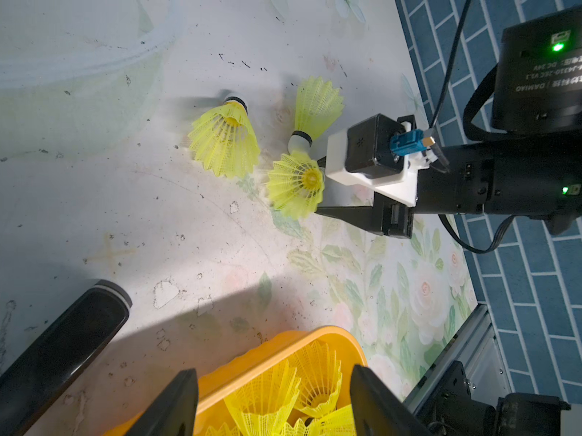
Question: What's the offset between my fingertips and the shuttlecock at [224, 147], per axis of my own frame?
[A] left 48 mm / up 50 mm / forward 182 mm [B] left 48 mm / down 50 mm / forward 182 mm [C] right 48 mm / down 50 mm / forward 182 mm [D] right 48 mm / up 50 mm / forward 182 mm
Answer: [A] left 48 mm / up 50 mm / forward 182 mm

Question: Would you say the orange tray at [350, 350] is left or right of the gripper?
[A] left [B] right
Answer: [B] right

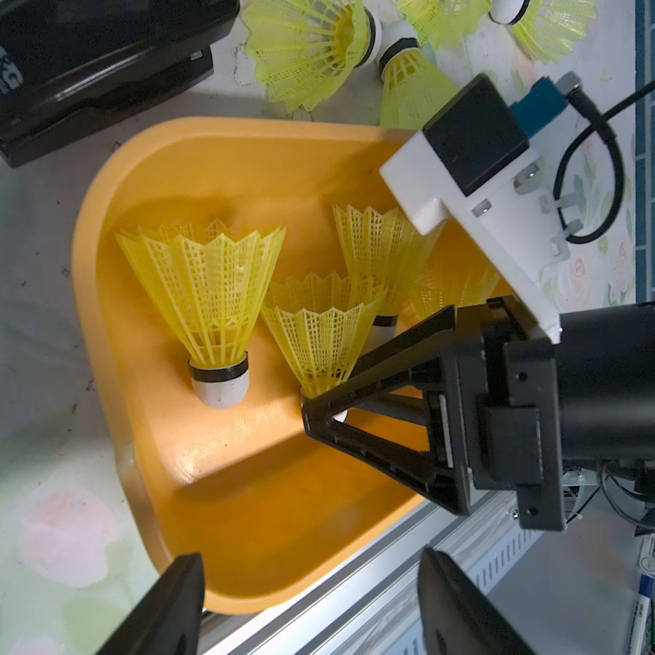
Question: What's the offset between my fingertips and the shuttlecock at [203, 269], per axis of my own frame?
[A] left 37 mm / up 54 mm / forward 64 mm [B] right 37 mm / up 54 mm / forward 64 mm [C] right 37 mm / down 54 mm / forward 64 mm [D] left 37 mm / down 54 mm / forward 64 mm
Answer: [A] left 37 mm / up 54 mm / forward 64 mm

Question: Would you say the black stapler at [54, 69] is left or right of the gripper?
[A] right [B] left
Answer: [B] left

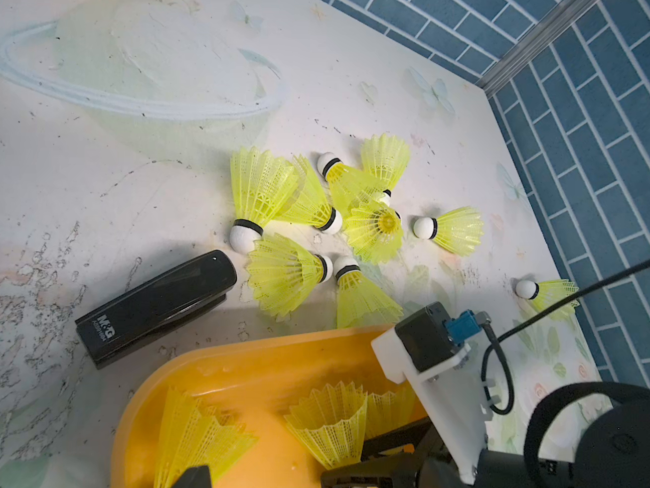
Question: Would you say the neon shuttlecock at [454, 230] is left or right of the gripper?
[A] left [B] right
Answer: [B] right

